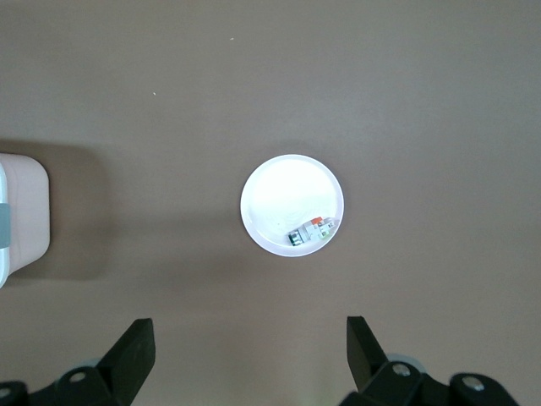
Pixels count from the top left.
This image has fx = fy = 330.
Prompt: i need the depth for point (x=73, y=365)
Answer in mm.
Response: ~645 mm

Prompt: Camera-to-point (x=371, y=343) range, in mm?
Response: ~122 mm

Prompt: I want to know how far point (x=275, y=262) is from the camera. Answer in mm.
Response: ~617 mm

Prompt: How far off is point (x=360, y=41) from point (x=275, y=262), in mm?
Response: ~425 mm

Prompt: Point (x=150, y=13) is how far from the camera, in mm?
Response: ~565 mm

Prompt: At what distance from the camera does point (x=146, y=175) appear, in mm?
Response: ~599 mm

Prompt: Work out how far point (x=360, y=41) is from the camera's viewpoint. Answer in mm.
Response: ~568 mm

